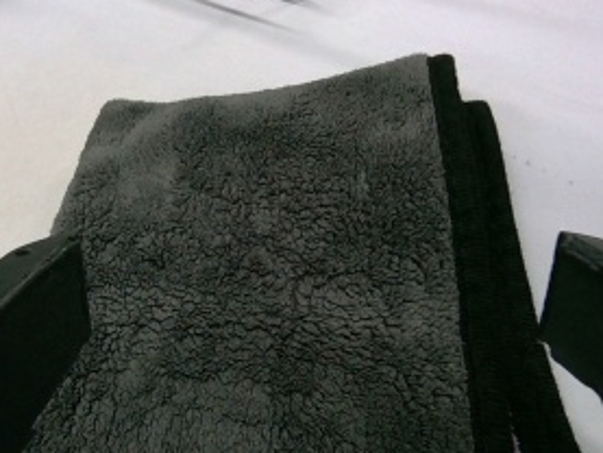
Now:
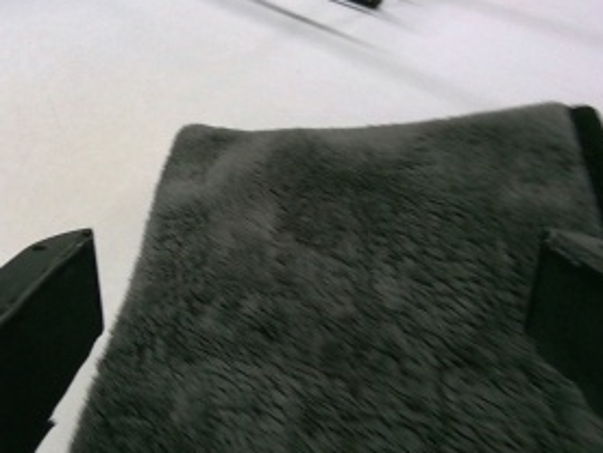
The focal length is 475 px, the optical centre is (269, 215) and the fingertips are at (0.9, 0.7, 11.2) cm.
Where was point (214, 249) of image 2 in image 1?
[120, 199]
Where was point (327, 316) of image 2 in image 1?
[207, 245]
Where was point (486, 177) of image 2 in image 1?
[357, 121]
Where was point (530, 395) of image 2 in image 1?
[369, 295]
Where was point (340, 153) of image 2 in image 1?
[234, 112]
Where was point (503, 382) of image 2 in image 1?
[348, 286]
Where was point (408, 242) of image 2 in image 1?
[284, 180]
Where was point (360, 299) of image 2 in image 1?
[236, 229]
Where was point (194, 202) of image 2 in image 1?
[108, 162]
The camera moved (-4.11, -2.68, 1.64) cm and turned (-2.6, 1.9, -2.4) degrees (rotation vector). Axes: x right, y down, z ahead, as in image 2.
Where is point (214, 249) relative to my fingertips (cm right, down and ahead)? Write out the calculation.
Same point in image 1: (120, 199)
Lens distortion: small
Without the rotation = (120, 199) rotated by (2.6, -1.9, 2.4) degrees = (103, 170)
Shift in x = 103 - 214 = -111 px
Pixels from centre = 103 - 269 = -166 px
Depth = (focal length × move right - pixels from centre × move ahead) / shift = (475 × (-4.11) - (-166) × 1.64) / (-111) = (-1952.25 - (-272.24)) / (-111) = -1680.01 / (-111) = 15.1 cm
Right of the camera = (x - centre x) × depth / focal length = (214 - 269) × 15.1 / 475 = -1.7 cm
Down from the camera = (y - centre y) × depth / focal length = (249 - 215) × 15.1 / 475 = 1.1 cm
Offset = (right, down, depth) - fingertips = (-1.7, 1.1, 15.1) - (0.9, 0.7, 11.2) = (-2.6, 0.4, 3.9) cm
If I closed now, would that point be between the fingertips? no
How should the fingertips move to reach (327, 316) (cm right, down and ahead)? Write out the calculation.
Same point in image 1: (207, 245)
Lens distortion: small
Without the rotation = (207, 245) rotated by (2.6, -1.9, 2.4) degrees = (190, 221)
Shift in x = 190 - 327 = -137 px
Pixels from centre = 190 - 269 = -79 px
Depth = (focal length × move right - pixels from centre × move ahead) / shift = (475 × (-4.11) - (-79) × 1.64) / (-137) = (-1952.25 - (-129.56)) / (-137) = -1822.69 / (-137) = 13.3 cm
Right of the camera = (x - centre x) × depth / focal length = (327 - 269) × 13.3 / 475 = 1.6 cm
Down from the camera = (y - centre y) × depth / focal length = (316 - 215) × 13.3 / 475 = 2.8 cm
Offset = (right, down, depth) - fingertips = (1.6, 2.8, 13.3) - (0.9, 0.7, 11.2) = (0.7, 2.1, 2.1) cm
If I closed now, would that point be between the fingertips? no
